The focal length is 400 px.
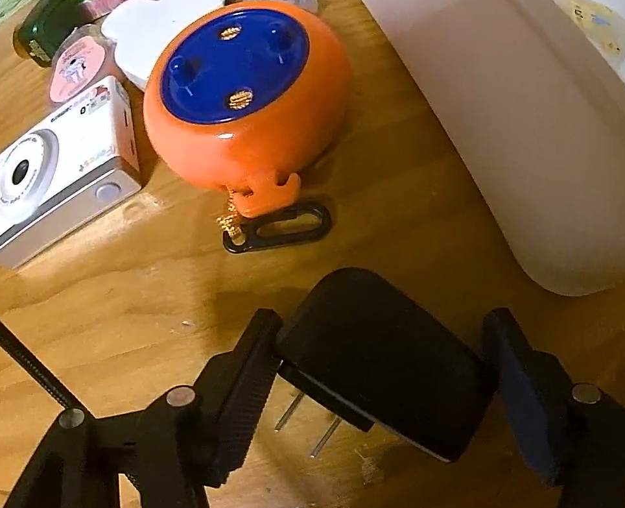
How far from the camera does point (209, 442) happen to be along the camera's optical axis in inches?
2.89

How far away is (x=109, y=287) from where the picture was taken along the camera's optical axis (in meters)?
0.15

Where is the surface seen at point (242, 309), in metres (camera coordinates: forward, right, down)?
(0.137, -0.025, 0.019)

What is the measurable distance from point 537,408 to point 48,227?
0.608 ft

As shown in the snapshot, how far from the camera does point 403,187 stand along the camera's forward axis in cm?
13.9

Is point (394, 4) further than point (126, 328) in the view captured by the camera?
No

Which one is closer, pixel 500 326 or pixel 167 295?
pixel 500 326

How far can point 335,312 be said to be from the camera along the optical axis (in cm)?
10.7

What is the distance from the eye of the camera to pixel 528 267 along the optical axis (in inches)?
4.57

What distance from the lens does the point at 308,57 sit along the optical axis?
0.386ft

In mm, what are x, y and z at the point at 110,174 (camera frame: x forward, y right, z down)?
(141, -81, -29)

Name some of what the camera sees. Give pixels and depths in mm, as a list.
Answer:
- white plastic bin [507, 72]: 72 mm
- black clip [281, 226]: 141 mm
- wooden table [118, 333]: 142 mm
- black plug adapter [384, 352]: 103 mm

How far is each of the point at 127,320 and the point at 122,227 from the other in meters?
0.04

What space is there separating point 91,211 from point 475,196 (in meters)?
0.16

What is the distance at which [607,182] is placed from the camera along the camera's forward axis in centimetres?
5.5

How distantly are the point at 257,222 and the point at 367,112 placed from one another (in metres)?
0.06

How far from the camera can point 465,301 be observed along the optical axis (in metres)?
0.12

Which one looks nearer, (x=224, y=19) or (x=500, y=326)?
(x=500, y=326)
